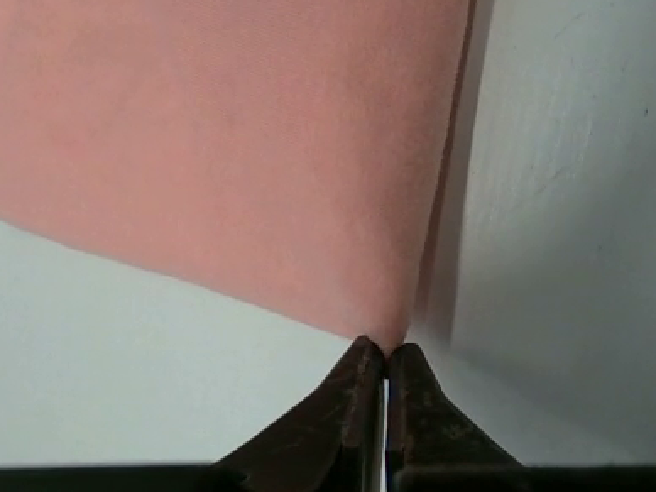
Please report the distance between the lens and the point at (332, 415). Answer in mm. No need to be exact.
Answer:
97
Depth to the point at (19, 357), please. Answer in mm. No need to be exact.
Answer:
311
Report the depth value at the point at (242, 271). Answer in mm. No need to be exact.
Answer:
184
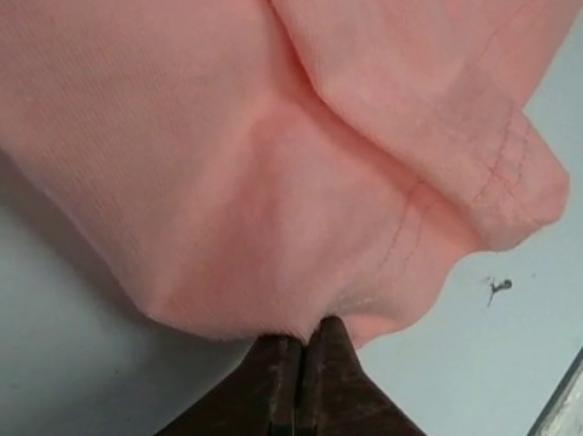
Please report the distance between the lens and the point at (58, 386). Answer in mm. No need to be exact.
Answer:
126
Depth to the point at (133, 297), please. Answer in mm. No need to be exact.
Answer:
126
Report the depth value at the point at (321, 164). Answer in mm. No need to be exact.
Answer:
140
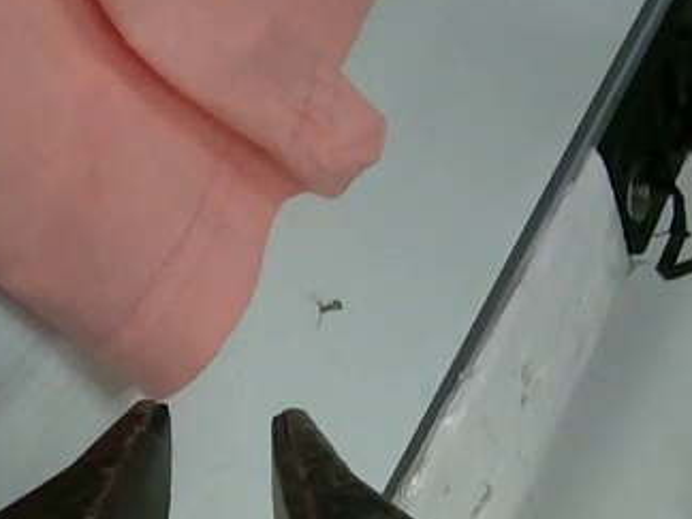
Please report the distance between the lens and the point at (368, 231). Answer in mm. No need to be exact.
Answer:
271
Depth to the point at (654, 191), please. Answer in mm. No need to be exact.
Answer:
461
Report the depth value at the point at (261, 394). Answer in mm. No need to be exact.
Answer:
234
